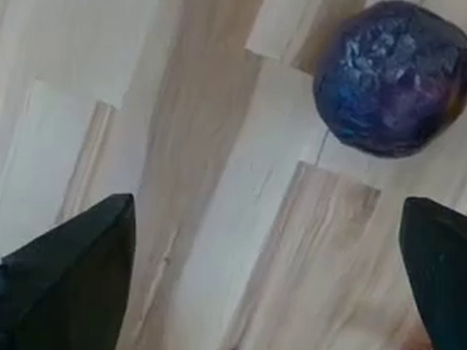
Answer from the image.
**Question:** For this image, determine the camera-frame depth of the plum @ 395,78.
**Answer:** Approx. 208 mm.

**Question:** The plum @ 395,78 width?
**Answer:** Approx. 56 mm.

